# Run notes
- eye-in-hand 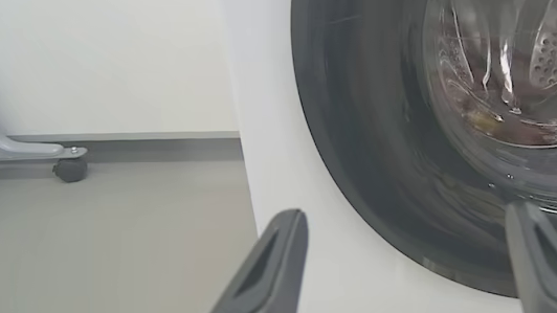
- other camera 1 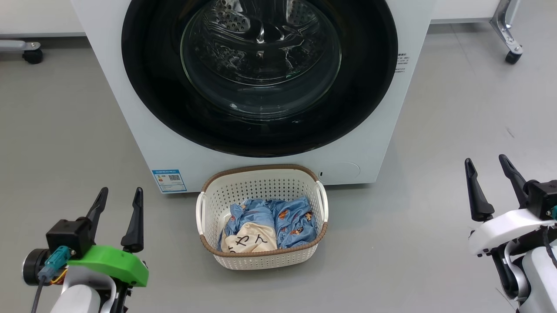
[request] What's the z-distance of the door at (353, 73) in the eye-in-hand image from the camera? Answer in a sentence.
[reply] Relative to the camera, the door at (353, 73) in the eye-in-hand image sits at a depth of 38.3 cm.
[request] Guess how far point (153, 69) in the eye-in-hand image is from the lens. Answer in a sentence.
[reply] Along the camera's viewing axis, point (153, 69) in the eye-in-hand image is 108.2 cm out.
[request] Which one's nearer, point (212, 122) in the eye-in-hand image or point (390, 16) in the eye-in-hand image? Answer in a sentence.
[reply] Of point (390, 16) in the eye-in-hand image and point (212, 122) in the eye-in-hand image, the one nearer the lens is point (390, 16) in the eye-in-hand image.
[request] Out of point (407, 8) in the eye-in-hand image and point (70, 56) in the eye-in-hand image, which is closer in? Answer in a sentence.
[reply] Between point (407, 8) in the eye-in-hand image and point (70, 56) in the eye-in-hand image, the one more in the foreground is point (407, 8) in the eye-in-hand image.
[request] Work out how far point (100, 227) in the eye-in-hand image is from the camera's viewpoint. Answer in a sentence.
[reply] The depth of point (100, 227) in the eye-in-hand image is 106.4 cm.
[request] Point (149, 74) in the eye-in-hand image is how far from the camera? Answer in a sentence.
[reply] Measured from the camera, point (149, 74) in the eye-in-hand image is 109.1 cm away.
